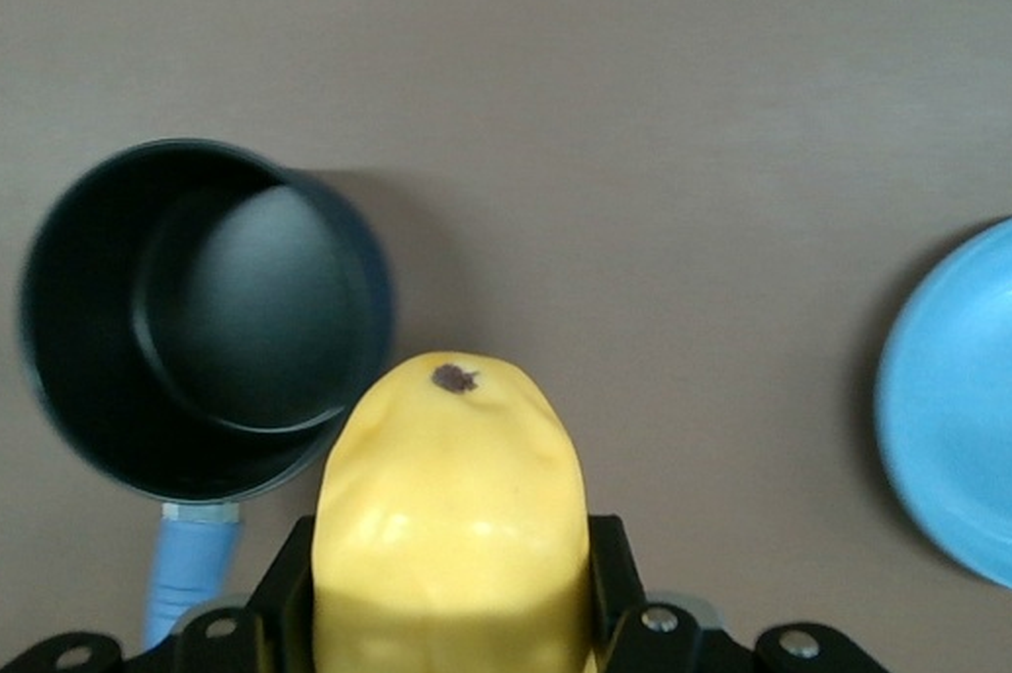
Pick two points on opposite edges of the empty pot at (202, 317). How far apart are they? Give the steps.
Real size ≈ 16.9 cm
Edges: (85, 458), (306, 176)
Size in the image = sqrt((306 - 85)^2 + (458 - 176)^2) = 358 px
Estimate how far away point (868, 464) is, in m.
0.400
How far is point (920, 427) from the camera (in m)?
0.384
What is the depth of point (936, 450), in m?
0.386
